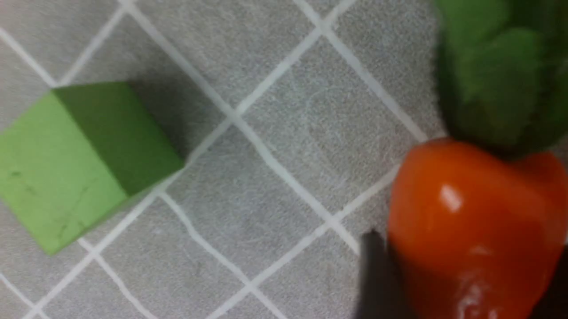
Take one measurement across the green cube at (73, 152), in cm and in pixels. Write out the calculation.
True span ~ 3.4 cm
Opposite edges: (38, 100), (114, 211)
Apparent span = sqrt((114 - 38)**2 + (211 - 100)**2) = 135 px
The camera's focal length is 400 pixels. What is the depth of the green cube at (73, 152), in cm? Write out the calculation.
Depth = focal length * true span / apparent span = 400 * 3.4 / 135 = 10.1 cm
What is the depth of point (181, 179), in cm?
14.3
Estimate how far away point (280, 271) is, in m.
0.15
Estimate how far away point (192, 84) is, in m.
0.14
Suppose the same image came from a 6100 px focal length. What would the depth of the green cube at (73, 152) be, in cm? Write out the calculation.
Depth = focal length * true span / apparent span = 6100 * 3.4 / 135 = 153.6 cm
